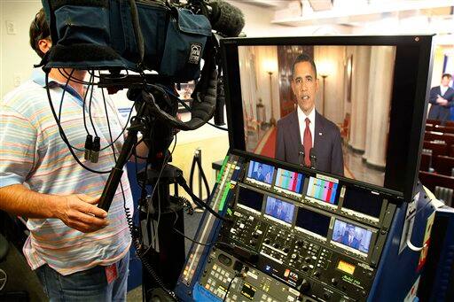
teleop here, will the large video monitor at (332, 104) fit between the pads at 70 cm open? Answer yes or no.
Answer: yes
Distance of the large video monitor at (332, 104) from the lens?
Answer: 129 cm
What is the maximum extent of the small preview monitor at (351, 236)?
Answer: 11 cm
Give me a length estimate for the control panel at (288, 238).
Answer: 56 cm
